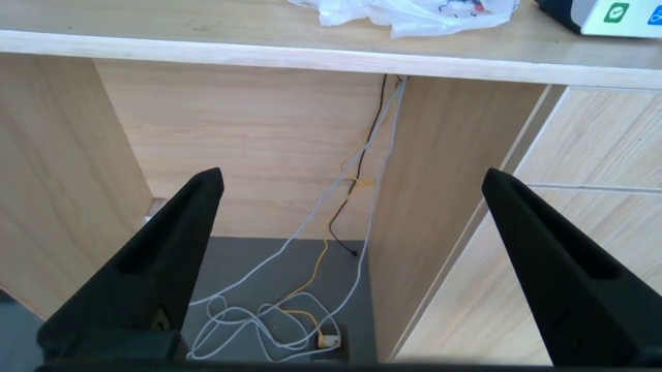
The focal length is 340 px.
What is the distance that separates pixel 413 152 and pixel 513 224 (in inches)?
26.09

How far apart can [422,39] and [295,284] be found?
996 millimetres

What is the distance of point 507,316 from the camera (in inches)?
26.22

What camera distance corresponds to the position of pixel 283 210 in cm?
117.8

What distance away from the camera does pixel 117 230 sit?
3.084ft

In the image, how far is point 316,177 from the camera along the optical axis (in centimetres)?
106.3

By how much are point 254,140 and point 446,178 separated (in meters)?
0.573

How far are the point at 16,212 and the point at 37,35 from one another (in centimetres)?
52.5

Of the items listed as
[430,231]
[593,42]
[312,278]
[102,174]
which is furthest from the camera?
[312,278]

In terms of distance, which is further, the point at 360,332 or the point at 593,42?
the point at 360,332

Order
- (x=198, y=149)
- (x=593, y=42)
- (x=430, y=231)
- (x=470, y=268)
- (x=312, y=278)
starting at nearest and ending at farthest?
(x=593, y=42) < (x=470, y=268) < (x=430, y=231) < (x=198, y=149) < (x=312, y=278)

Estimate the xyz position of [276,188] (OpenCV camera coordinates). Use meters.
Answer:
(-0.168, -0.013, 1.101)

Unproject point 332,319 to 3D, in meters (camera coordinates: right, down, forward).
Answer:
(0.008, 0.402, 1.104)

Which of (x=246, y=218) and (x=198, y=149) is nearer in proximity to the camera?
(x=198, y=149)

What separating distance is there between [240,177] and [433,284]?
678 mm

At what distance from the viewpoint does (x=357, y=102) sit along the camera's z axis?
87.7 cm

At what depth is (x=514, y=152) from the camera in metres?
0.388

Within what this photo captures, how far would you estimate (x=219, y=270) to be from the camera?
3.935 feet

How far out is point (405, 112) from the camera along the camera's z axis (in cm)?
81.3

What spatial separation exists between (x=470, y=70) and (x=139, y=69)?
810 millimetres

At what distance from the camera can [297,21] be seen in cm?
32.6

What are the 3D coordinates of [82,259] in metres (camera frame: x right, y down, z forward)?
(-0.576, 0.156, 0.813)

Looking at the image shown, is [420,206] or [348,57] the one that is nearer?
[348,57]
